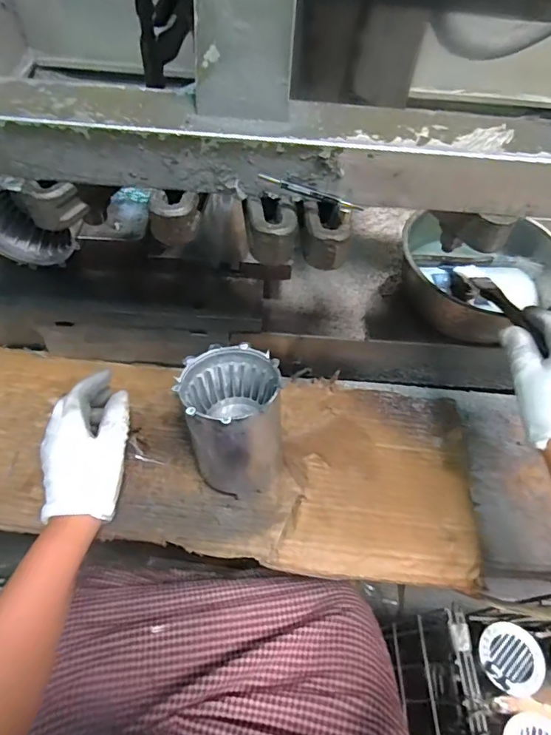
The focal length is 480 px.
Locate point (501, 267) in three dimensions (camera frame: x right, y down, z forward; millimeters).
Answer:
(273, -121, 578)

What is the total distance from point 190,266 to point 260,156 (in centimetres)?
24.8

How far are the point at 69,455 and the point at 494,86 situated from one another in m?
1.103

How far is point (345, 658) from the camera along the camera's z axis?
55.8 centimetres

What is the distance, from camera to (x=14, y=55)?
102.6 cm

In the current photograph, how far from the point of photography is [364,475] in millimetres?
502

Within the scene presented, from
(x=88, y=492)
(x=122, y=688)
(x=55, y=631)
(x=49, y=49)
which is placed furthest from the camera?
(x=49, y=49)

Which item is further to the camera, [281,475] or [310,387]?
[310,387]

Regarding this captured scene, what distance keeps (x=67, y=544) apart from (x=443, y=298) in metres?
0.432

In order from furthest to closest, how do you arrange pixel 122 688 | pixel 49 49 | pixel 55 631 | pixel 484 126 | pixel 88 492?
pixel 49 49 > pixel 122 688 > pixel 88 492 > pixel 55 631 > pixel 484 126

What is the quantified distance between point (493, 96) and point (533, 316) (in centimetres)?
82.0

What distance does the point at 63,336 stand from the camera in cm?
54.7

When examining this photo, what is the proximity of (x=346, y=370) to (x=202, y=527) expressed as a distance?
26.2cm

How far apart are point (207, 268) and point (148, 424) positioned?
0.604 feet

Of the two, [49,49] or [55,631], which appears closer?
[55,631]

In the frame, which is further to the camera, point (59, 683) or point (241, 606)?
point (241, 606)

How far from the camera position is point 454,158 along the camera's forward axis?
291 millimetres

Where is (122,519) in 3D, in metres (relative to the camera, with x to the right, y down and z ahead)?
(-0.149, 0.148, 0.468)

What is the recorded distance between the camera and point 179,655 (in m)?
0.567

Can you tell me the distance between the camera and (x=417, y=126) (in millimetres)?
303

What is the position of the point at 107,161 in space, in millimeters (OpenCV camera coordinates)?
(-106, -130, 301)

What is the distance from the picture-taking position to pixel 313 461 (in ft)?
1.662

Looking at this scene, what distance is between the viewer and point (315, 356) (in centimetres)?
59.1
